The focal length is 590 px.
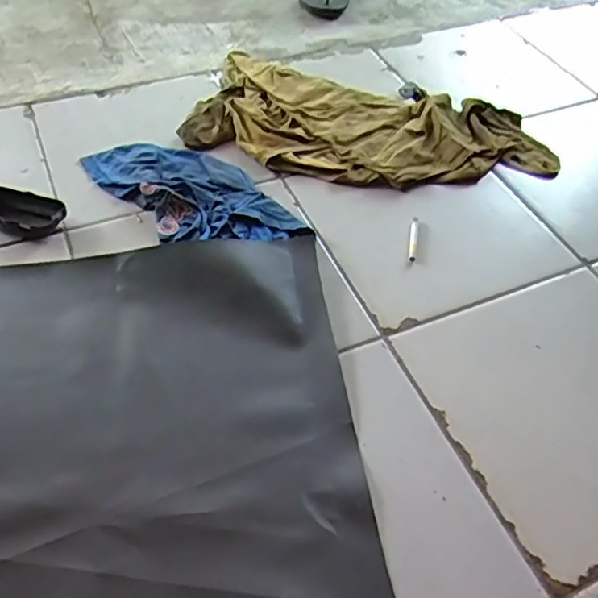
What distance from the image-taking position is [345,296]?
714 millimetres

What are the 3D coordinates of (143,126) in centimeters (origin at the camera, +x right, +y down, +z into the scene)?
(-23.3, -25.7, 88.0)

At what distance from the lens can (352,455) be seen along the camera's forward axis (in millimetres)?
575

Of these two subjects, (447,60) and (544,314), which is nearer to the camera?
(544,314)

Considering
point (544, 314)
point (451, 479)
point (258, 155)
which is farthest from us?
point (258, 155)

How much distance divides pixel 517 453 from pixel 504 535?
0.083 m

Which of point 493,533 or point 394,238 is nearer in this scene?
point 493,533

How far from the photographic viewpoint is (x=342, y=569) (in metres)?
0.509

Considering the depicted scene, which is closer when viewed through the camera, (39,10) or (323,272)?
(323,272)

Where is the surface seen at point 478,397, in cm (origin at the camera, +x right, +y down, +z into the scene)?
(18.6, 10.2, 61.2)

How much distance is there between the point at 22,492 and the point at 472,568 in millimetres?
407

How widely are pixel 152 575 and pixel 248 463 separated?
12.5 cm

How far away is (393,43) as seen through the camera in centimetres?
106.4

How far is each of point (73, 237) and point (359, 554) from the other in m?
0.499

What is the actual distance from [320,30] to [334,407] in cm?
79.4

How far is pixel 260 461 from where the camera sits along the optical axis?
0.564m

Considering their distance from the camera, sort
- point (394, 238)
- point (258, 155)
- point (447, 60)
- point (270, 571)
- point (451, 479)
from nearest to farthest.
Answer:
1. point (270, 571)
2. point (451, 479)
3. point (394, 238)
4. point (258, 155)
5. point (447, 60)

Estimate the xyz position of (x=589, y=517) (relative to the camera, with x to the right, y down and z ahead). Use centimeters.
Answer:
(27.0, 20.3, 54.8)

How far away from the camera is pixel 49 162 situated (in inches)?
32.38

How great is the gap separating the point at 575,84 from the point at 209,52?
0.636m

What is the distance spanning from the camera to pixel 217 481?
54.9 centimetres

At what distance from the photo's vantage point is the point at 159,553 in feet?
1.658

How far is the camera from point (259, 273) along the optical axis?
2.289 feet
